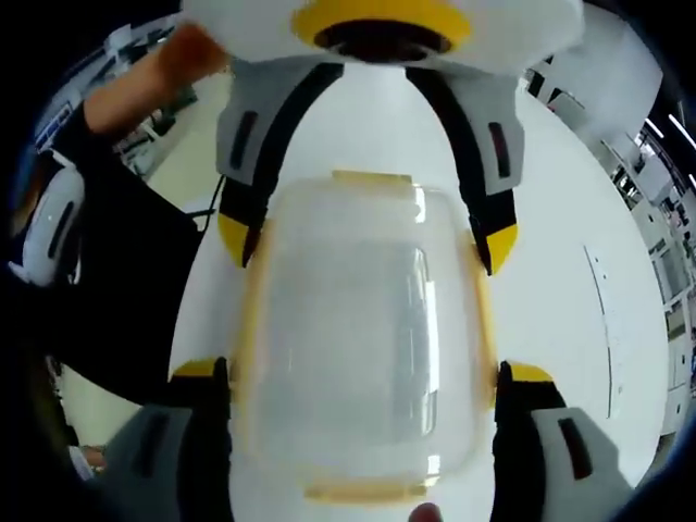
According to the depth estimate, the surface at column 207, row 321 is 19 cm from the camera.
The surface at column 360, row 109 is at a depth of 39 cm.
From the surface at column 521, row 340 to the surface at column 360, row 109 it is 48 cm.
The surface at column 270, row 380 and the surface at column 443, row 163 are 36 cm apart.
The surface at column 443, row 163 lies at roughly 31 cm from the camera.
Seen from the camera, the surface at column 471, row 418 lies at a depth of 16 cm.
